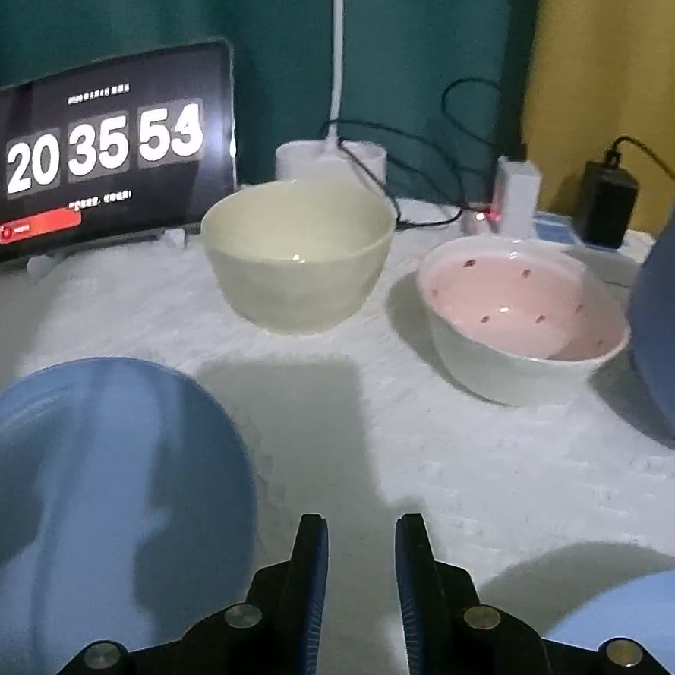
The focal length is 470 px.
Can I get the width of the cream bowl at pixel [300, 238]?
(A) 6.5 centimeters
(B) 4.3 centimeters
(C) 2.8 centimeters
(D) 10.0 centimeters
D

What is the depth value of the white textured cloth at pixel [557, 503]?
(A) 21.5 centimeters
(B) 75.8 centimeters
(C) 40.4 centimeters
A

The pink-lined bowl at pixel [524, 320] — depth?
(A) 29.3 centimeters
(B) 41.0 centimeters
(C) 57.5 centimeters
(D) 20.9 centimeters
A

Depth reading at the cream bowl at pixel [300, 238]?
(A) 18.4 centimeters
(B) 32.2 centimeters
B

